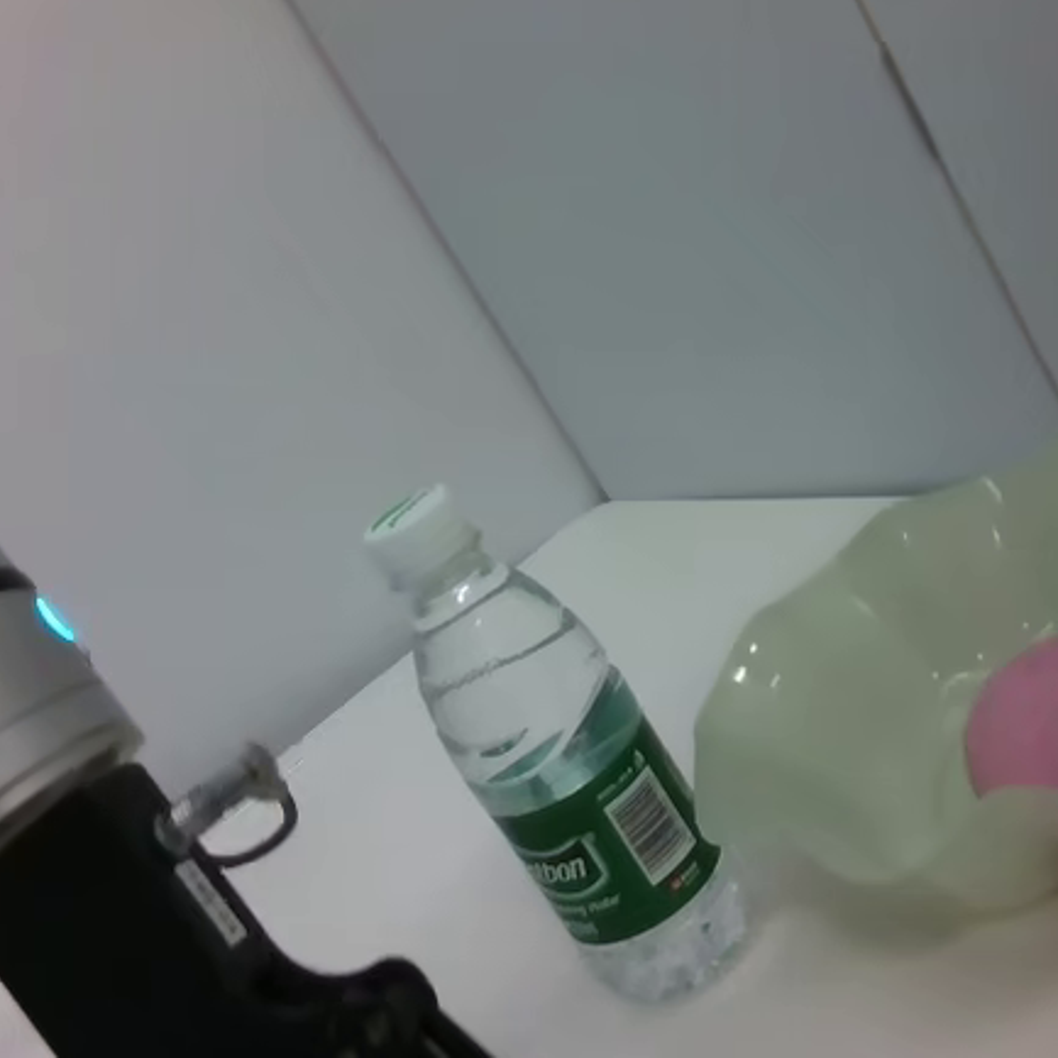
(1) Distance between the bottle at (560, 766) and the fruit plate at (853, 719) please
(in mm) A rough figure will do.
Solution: 129 millimetres.
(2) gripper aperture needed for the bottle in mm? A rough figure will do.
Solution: 59 millimetres.
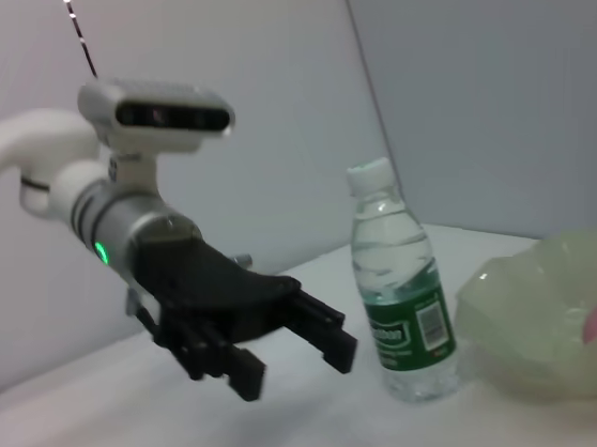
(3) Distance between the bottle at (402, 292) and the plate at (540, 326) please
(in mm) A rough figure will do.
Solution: 140 millimetres.
